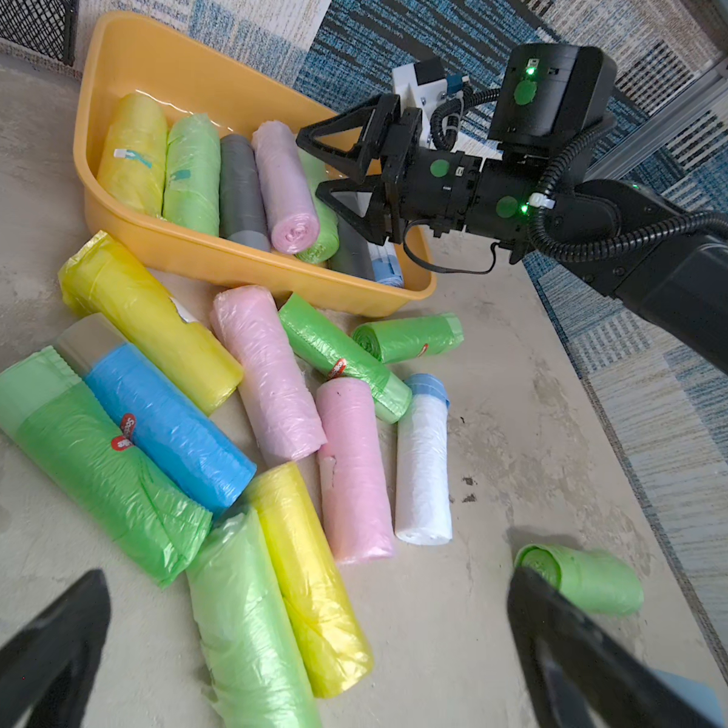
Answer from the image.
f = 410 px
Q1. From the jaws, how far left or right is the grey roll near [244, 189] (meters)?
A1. 0.060 meters left.

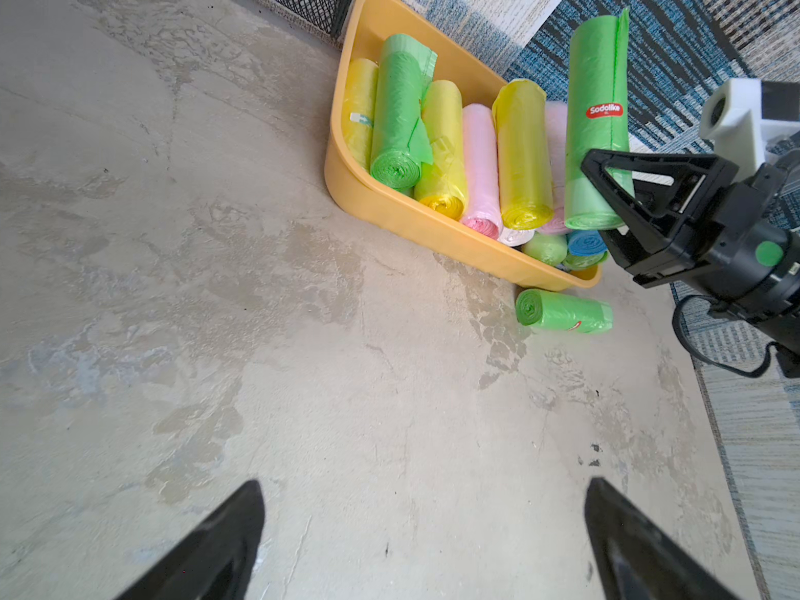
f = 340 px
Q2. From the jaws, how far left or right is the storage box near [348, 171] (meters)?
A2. 0.061 meters left.

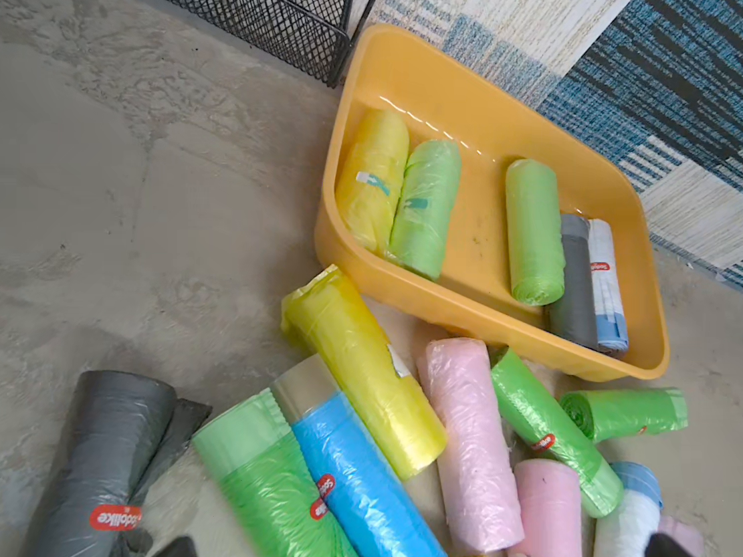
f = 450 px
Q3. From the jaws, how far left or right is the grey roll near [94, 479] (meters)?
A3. 0.147 meters left.

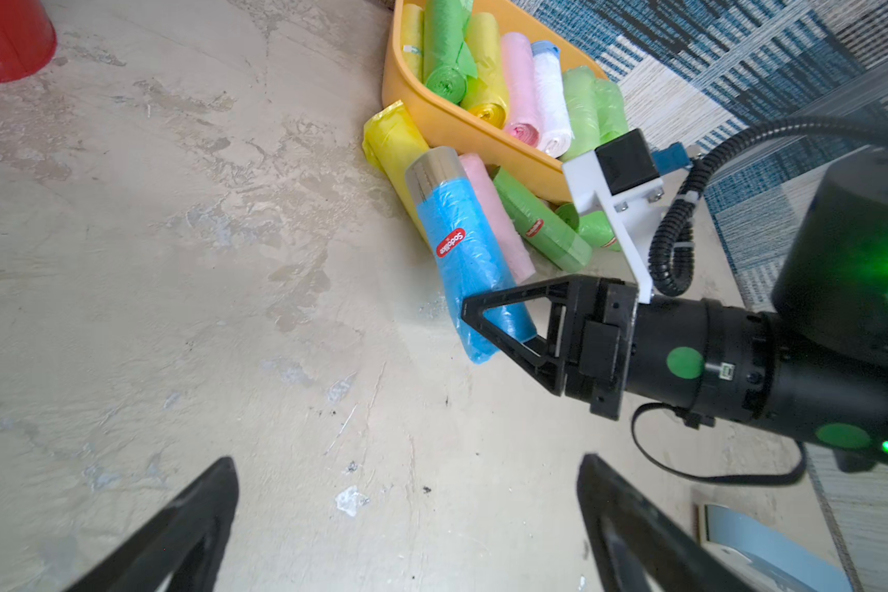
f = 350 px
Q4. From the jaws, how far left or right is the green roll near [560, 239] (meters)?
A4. 0.168 meters right.

